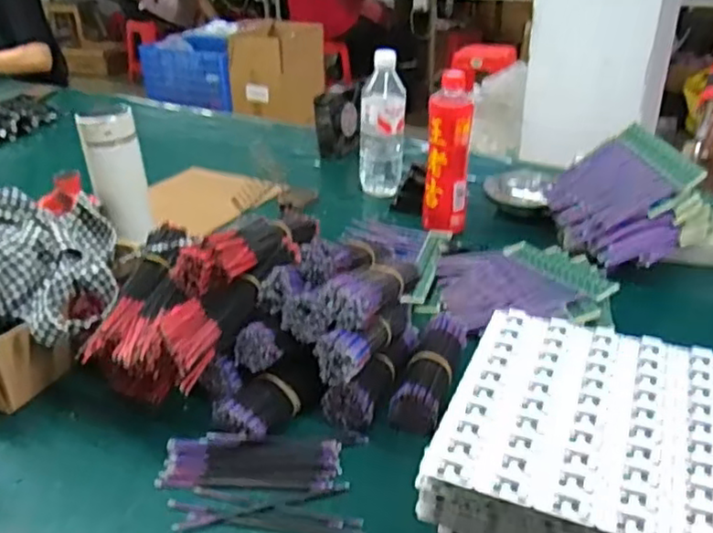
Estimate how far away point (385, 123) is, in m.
1.03
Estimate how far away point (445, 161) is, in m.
0.90
